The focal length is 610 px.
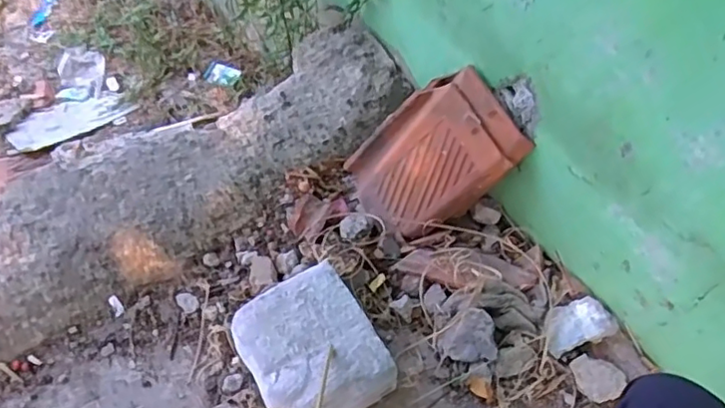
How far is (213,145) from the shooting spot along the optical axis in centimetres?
122.4

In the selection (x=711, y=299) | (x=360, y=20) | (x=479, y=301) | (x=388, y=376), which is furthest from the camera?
(x=360, y=20)

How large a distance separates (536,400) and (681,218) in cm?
37.3

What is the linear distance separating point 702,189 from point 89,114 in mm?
1823

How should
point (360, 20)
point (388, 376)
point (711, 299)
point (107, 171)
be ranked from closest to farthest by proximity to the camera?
point (711, 299)
point (388, 376)
point (107, 171)
point (360, 20)

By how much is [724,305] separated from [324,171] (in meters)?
0.75

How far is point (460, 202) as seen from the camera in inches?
42.81

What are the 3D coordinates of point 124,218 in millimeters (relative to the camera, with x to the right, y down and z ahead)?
(-427, 30, 1117)

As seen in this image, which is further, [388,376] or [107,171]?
[107,171]

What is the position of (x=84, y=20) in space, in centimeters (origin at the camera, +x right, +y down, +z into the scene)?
(-104.0, -67.8, 241.7)

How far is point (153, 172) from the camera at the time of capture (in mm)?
1186

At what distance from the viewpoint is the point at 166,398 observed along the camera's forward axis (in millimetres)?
982

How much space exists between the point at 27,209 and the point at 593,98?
0.97 meters

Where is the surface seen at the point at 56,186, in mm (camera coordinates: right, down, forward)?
(-564, -29, 1161)

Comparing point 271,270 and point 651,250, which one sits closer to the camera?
point 651,250

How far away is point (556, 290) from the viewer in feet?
3.40

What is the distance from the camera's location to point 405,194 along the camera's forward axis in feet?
3.72

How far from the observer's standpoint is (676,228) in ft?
2.67

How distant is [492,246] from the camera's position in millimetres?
1114

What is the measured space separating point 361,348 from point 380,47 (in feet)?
2.19

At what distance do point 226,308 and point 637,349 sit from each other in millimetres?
699

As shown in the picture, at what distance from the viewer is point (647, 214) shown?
85.0 cm

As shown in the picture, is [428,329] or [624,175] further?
[428,329]
